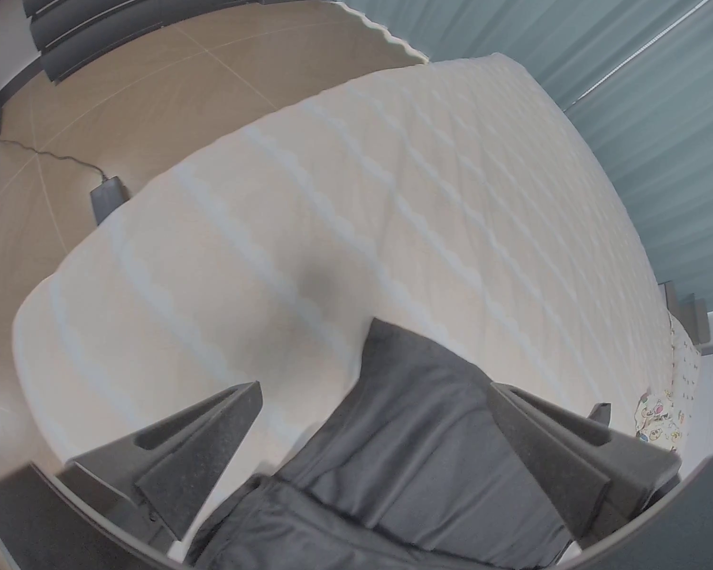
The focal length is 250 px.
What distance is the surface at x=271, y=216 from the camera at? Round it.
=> 8 inches
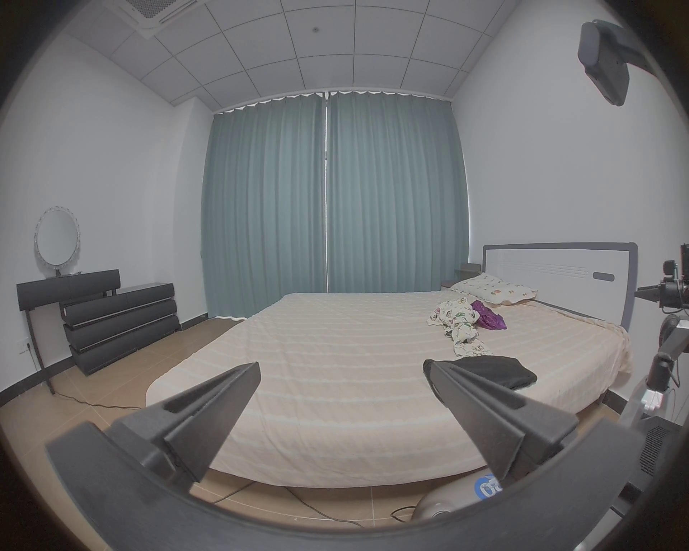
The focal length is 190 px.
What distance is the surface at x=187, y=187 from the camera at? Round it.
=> 66 inches
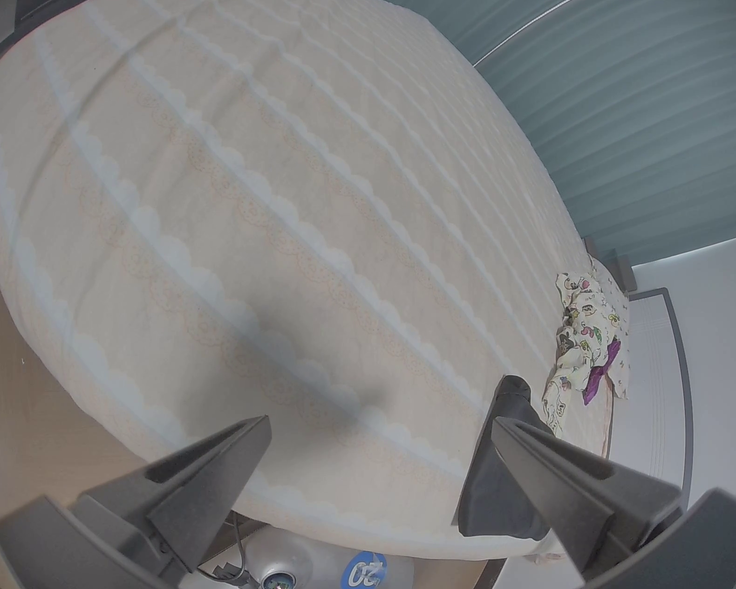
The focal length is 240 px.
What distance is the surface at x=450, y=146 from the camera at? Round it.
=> 13 inches
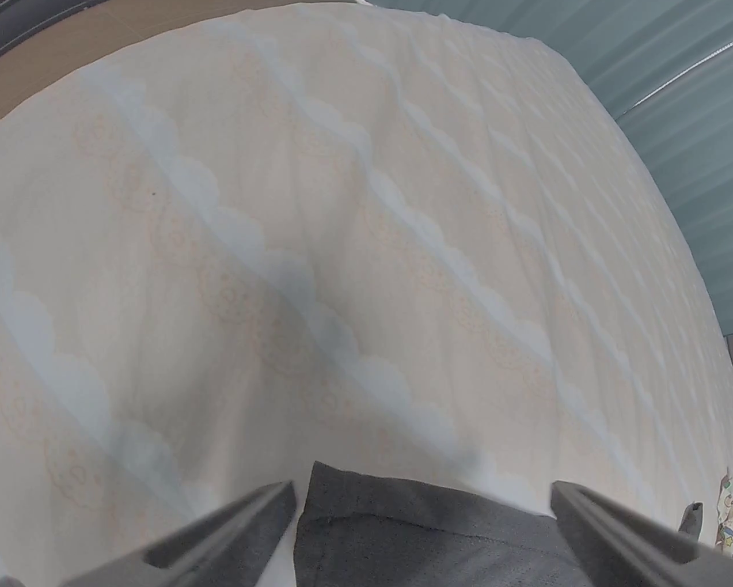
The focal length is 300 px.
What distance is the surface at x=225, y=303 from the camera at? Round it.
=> 4 inches
